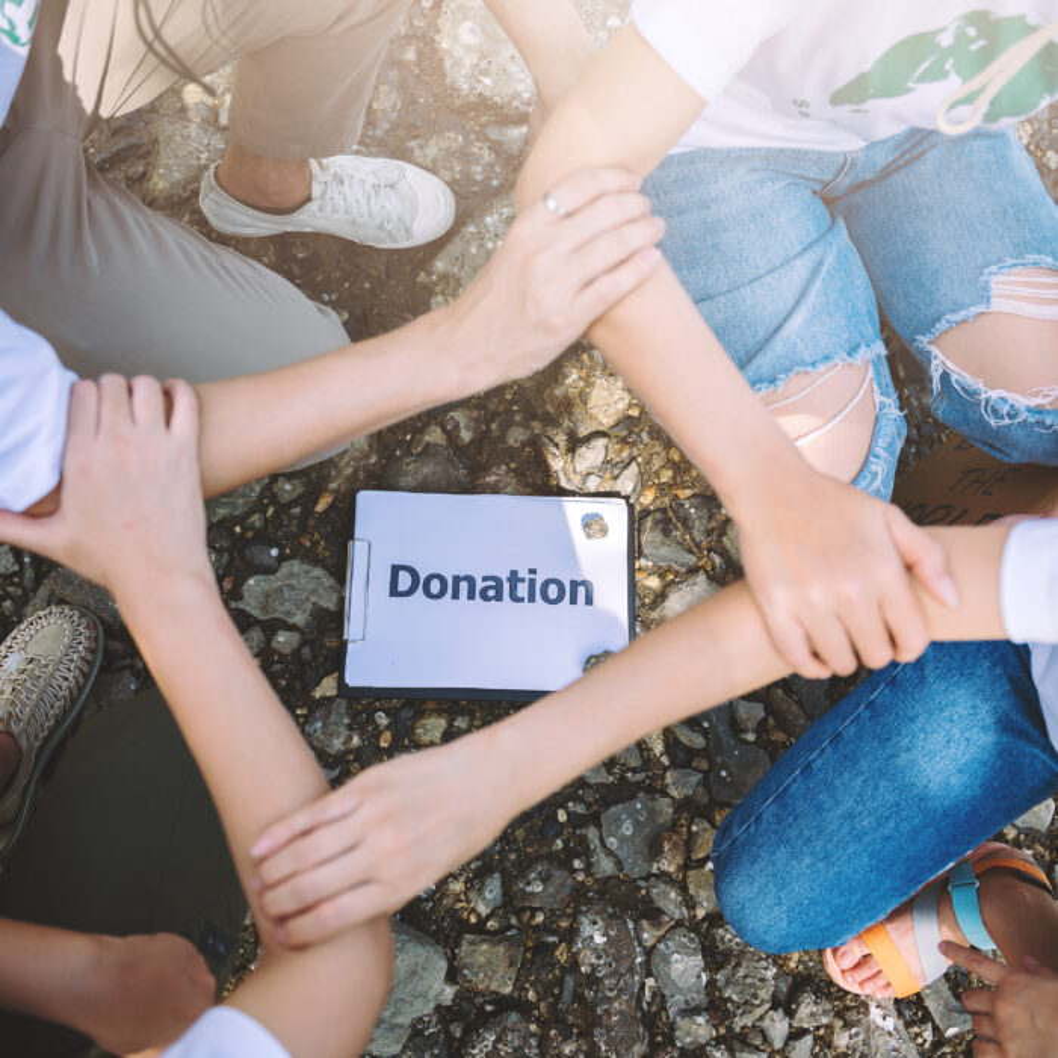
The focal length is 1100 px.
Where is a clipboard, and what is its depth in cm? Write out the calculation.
Position in the image: (482, 593)
Endpoints: (346, 614), (631, 572)
Span in the image = √((631 - 346)² + (614 - 572)²) = 288 px
Physical span ≈ 31.3 cm
Distance from the camera = focal length × physical span / span in the image = 1100 × 31.3 / 288 = 119.5 cm
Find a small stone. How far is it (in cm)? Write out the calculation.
Position in the image: (290, 594)
Endpoints: (233, 603), (340, 588)
Span in the image = √((340 - 233)² + (603 - 588)²) = 108 px
Physical span ≈ 11.8 cm
Distance from the camera = focal length × physical span / span in the image = 1100 × 11.8 / 108 = 120.2 cm
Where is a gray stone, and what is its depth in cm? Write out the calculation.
Position in the image: (408, 989)
Endpoints: (387, 1057), (426, 937)
Span in the image = √((426 - 387)² + (1057 - 937)²) = 126 px
Physical span ≈ 12.7 cm
Distance from the camera = focal length × physical span / span in the image = 1100 × 12.7 / 126 = 110.9 cm
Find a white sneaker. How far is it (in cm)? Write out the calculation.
Position in the image: (346, 203)
Endpoints: (201, 206), (452, 203)
Span in the image = √((452 - 201)² + (206 - 203)²) = 251 px
Physical span ≈ 28.7 cm
Distance from the camera = focal length × physical span / span in the image = 1100 × 28.7 / 251 = 125.8 cm
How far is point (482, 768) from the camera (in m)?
0.857
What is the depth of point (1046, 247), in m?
1.011
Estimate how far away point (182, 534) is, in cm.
87.8
